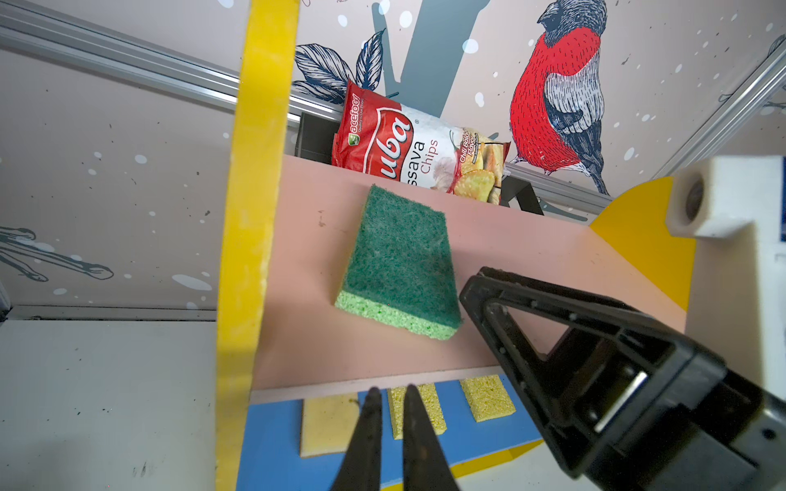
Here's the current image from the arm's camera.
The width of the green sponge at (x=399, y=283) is 0.069 m.
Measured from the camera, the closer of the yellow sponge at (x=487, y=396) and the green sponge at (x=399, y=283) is the green sponge.
